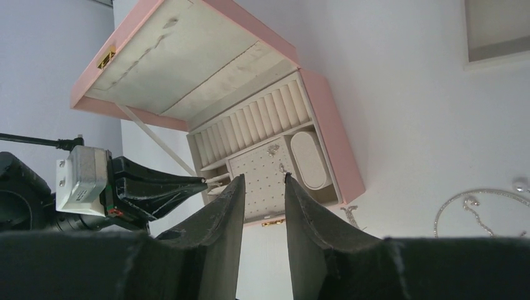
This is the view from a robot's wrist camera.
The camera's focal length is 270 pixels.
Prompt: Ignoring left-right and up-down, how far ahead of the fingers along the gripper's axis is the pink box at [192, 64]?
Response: Roughly 196 mm ahead of the tips.

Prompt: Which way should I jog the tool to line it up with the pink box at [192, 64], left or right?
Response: Going by the photo, left.

